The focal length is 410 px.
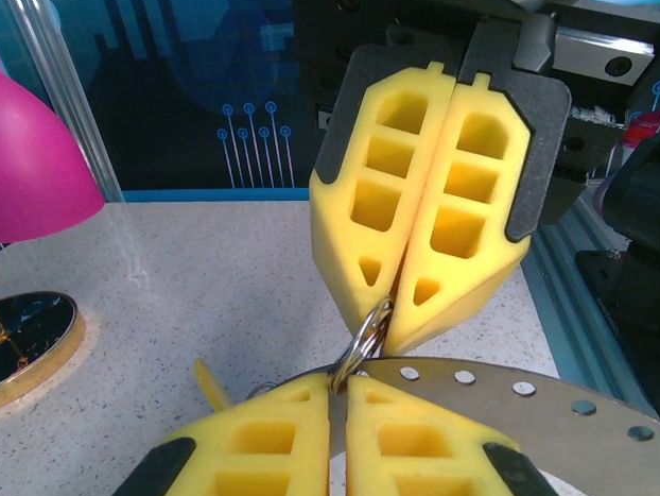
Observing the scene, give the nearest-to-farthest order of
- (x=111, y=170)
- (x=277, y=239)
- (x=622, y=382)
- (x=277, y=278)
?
(x=622, y=382)
(x=277, y=278)
(x=277, y=239)
(x=111, y=170)

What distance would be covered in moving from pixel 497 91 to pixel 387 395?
0.236 ft

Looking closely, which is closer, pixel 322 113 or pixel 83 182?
pixel 322 113

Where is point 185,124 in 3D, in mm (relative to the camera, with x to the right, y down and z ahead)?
(-242, -206, 690)

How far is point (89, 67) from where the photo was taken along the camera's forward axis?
66.7 centimetres

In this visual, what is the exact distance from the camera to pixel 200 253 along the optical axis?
531 mm

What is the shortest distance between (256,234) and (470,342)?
0.320 metres

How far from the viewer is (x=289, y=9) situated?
56.7 centimetres

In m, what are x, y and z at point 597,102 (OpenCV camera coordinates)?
(0.078, -0.043, 0.119)

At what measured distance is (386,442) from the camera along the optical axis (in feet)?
0.231

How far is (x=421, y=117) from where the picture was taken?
0.098m

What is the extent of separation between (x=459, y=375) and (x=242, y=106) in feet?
2.074

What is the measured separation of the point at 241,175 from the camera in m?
0.718

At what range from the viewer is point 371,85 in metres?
0.097

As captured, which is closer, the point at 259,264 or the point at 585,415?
the point at 585,415

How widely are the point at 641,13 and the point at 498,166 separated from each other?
2.40 inches

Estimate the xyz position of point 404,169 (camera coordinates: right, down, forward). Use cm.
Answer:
(1.8, -1.8, 9.7)

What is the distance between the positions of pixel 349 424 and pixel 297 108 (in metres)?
0.620

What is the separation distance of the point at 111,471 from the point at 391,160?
30.7cm

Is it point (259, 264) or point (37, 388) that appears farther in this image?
point (259, 264)

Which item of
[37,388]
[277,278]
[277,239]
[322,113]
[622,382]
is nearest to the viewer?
[322,113]

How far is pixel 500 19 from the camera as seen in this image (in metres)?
0.100

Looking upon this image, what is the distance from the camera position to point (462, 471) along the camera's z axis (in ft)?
0.189
